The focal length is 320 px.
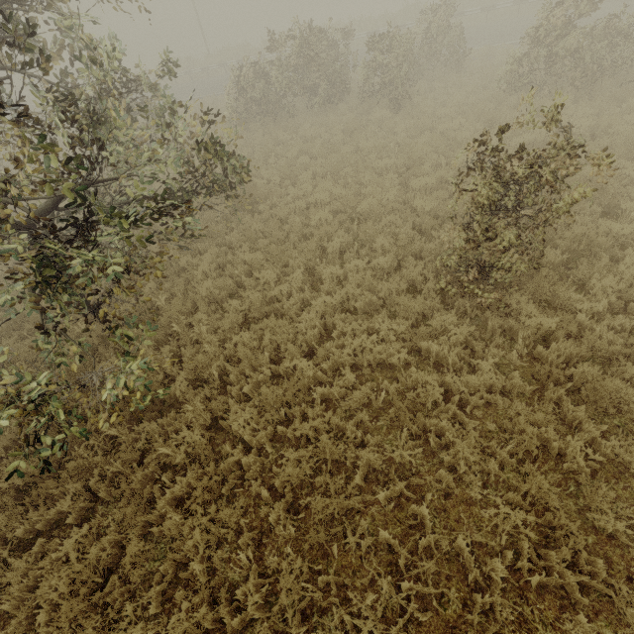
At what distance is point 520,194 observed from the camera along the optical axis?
458 cm

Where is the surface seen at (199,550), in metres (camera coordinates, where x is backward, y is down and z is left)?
(-3.90, 2.87, 1.44)

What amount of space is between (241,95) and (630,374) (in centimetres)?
1934

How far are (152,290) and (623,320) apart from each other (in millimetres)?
9806

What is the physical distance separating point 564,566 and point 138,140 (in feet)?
61.2

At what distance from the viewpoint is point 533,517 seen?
136 inches

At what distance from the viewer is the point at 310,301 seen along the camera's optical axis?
6.56 metres

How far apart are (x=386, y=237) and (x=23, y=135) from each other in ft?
21.8

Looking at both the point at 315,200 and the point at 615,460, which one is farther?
the point at 315,200

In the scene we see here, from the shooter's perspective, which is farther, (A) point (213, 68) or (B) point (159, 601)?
(A) point (213, 68)

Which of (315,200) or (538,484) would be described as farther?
(315,200)

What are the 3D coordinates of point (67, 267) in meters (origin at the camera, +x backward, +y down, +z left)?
(-3.74, -0.58, 2.94)

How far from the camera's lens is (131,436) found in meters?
5.54

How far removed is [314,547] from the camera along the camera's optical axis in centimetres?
412

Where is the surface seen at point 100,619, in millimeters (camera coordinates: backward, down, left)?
(-3688, 3520, 2518)

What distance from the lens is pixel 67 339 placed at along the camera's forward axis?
470 cm

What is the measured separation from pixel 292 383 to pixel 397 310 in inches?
99.8

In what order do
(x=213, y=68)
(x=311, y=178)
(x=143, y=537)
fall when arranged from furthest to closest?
(x=213, y=68) > (x=311, y=178) > (x=143, y=537)

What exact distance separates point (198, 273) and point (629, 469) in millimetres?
8428

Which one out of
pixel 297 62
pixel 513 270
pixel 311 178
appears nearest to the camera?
pixel 513 270

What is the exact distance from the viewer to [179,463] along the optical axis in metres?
5.12

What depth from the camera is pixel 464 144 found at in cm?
1049
